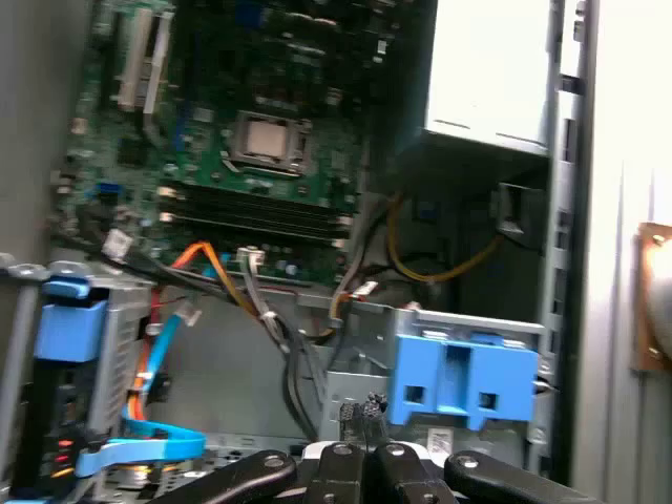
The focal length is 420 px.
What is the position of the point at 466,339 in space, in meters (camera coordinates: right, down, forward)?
(0.072, 0.046, 0.229)

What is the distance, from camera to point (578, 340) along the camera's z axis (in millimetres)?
234

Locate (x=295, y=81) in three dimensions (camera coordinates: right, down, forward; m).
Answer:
(-0.037, -0.159, 0.375)

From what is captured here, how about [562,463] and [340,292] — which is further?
[340,292]

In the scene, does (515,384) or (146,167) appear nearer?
(515,384)

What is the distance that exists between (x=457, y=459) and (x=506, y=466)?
0.46 inches

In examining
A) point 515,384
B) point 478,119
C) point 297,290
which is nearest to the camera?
point 515,384

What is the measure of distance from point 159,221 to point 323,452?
0.910 feet

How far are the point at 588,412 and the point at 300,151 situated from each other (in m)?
0.29

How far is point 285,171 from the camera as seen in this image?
367 millimetres

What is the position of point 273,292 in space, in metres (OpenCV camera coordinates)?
(-0.053, 0.030, 0.355)

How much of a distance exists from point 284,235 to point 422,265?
0.436ft

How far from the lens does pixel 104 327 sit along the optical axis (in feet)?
0.71

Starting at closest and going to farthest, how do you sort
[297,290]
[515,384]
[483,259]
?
[515,384]
[483,259]
[297,290]

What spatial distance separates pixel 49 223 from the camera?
287mm

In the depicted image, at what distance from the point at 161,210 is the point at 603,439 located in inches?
13.47

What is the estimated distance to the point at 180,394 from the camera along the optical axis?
35.2 cm

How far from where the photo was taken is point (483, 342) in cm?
23.0

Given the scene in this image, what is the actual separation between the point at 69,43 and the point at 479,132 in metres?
0.32

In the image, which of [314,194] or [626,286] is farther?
[314,194]

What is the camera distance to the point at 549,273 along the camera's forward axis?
0.795 feet

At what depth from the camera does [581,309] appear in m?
0.24

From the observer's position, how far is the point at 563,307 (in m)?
0.24
